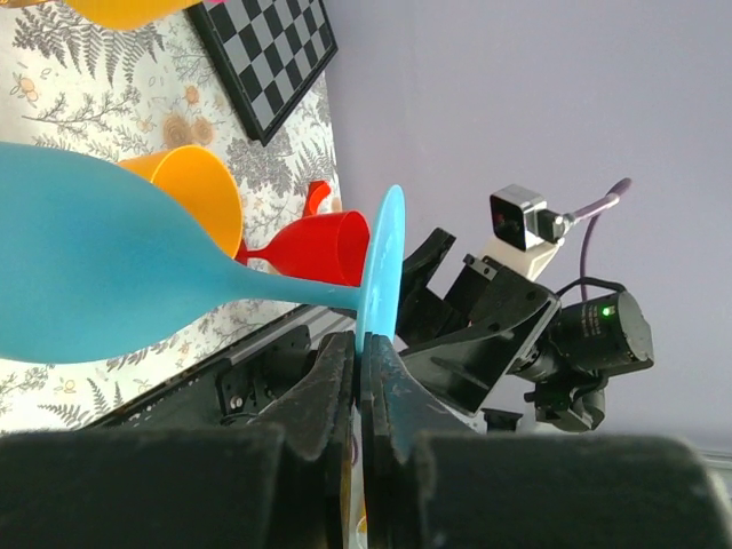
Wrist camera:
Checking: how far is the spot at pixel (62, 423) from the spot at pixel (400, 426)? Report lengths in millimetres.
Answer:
About 404mm
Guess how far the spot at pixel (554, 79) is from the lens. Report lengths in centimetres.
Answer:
About 71.8cm
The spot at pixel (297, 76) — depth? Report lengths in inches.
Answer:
About 27.6in
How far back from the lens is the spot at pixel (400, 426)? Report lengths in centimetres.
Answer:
About 7.6cm
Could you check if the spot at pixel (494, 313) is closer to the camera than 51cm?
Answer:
Yes
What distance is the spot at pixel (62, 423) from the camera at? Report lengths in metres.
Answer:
About 0.384m
